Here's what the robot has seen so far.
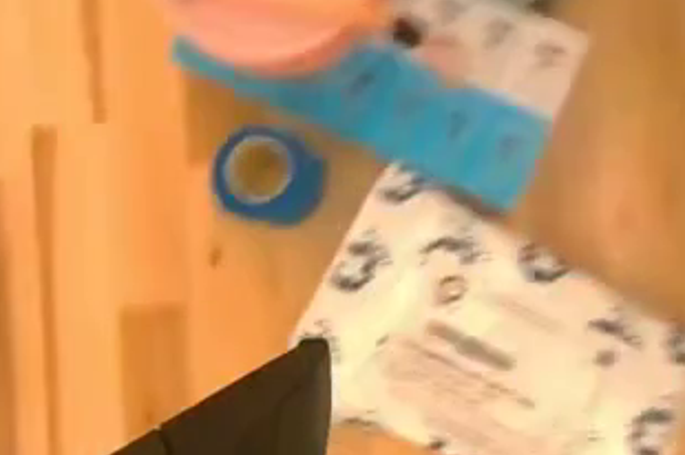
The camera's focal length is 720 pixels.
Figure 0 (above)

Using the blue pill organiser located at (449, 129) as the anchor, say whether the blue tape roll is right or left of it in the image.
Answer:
Left
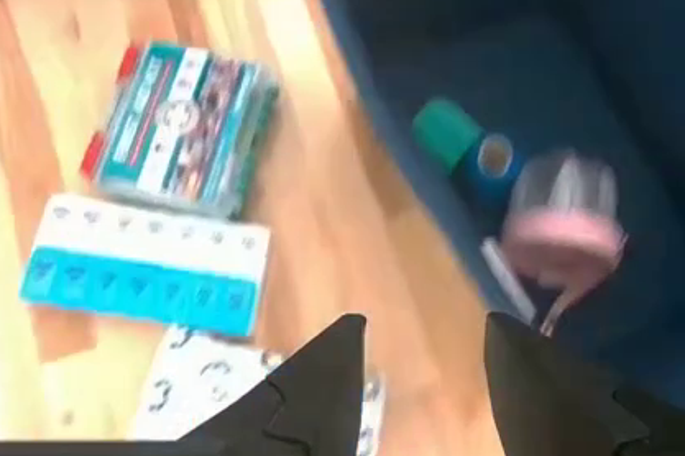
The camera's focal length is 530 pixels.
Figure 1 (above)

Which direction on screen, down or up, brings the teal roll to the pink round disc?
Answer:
Down
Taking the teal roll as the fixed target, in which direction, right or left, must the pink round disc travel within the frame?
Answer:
Left
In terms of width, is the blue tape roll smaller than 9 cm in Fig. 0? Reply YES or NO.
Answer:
YES
